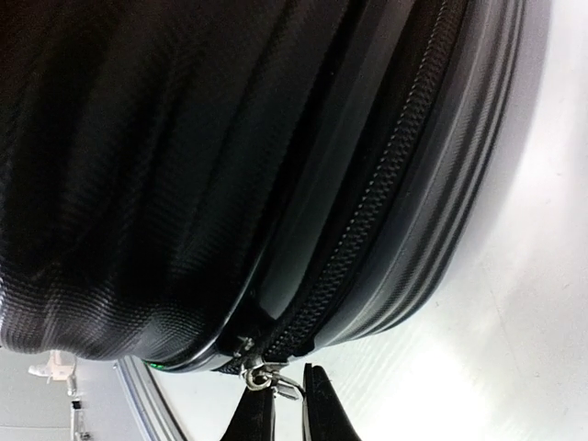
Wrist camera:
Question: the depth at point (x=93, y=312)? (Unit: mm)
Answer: 52 mm.

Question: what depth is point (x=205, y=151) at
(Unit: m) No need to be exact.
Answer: 0.06 m.

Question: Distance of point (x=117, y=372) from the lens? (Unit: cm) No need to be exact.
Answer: 45 cm.

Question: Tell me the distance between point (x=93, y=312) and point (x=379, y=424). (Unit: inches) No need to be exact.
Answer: 7 in.

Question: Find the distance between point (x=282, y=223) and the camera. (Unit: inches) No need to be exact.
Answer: 3 in.

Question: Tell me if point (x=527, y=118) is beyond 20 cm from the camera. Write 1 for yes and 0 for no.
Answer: 0

